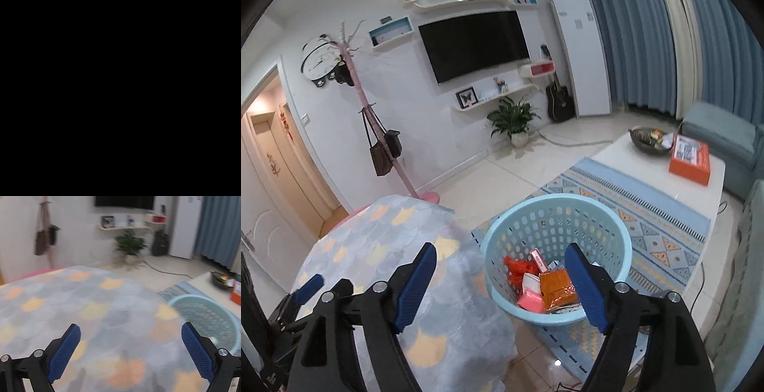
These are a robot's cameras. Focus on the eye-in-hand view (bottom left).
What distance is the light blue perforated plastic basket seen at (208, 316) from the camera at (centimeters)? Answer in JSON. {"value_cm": 43.5}
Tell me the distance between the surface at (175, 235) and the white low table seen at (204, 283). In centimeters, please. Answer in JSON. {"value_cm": 164.2}
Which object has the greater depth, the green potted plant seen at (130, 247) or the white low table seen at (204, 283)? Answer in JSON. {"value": "green potted plant"}
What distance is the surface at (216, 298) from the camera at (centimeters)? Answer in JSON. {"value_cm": 83.9}
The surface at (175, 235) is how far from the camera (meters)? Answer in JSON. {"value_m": 2.260}
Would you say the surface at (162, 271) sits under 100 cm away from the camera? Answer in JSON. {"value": false}
